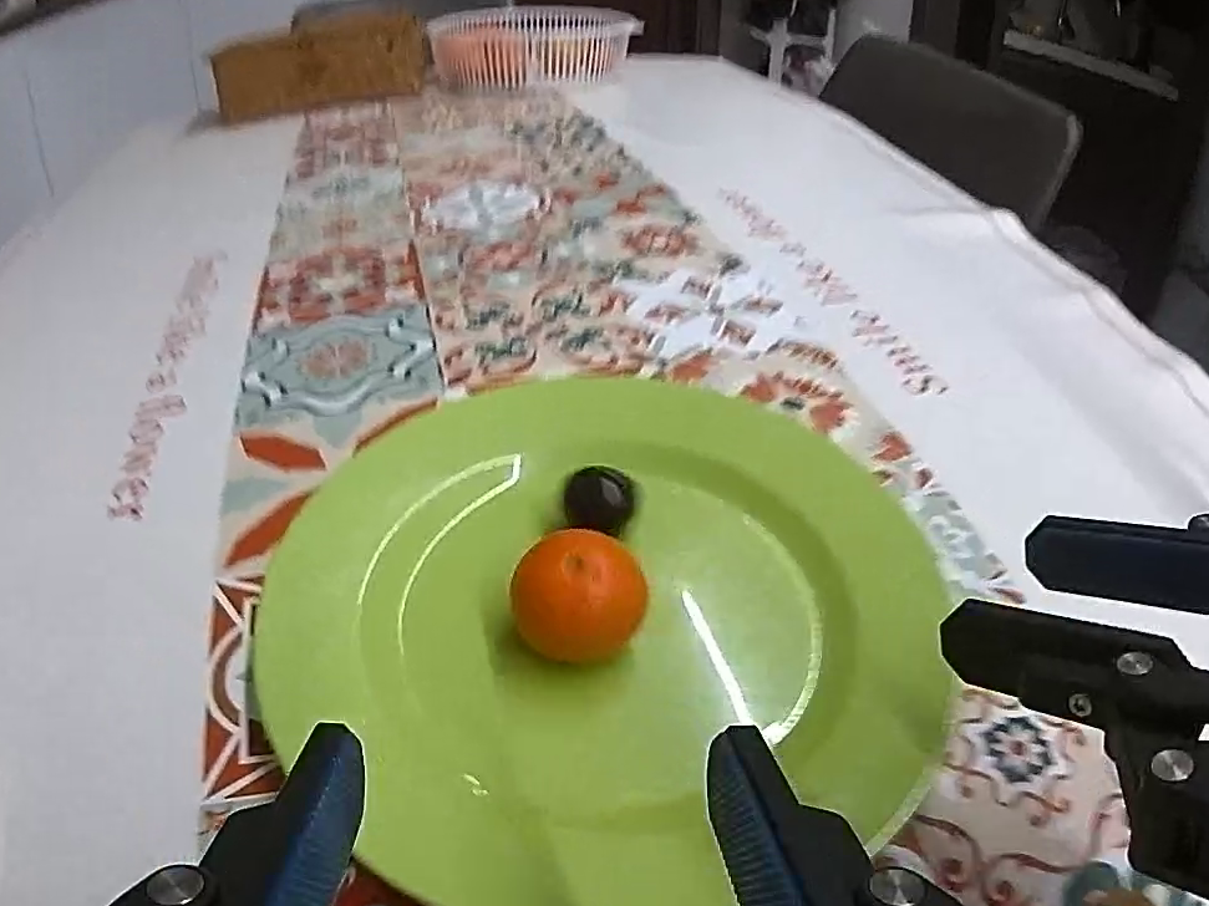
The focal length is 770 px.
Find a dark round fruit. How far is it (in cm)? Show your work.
Location: (600, 499)
Edges: (561, 491), (637, 507)
Size in pixels = sqrt((637 - 561)^2 + (507 - 491)^2) = 78 px
Physical size: about 2.5 cm
Distance from the camera = focal length * physical size / size in pixels = 770 * 2.5 / 78 = 24.7 cm
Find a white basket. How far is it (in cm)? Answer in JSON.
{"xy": [532, 44], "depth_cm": 74.8}
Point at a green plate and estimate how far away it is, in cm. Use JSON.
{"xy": [844, 695], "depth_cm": 20.9}
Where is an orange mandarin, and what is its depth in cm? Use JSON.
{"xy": [578, 596], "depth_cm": 21.2}
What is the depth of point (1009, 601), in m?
0.24
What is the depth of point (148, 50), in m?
1.33
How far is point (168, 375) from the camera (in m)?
0.36
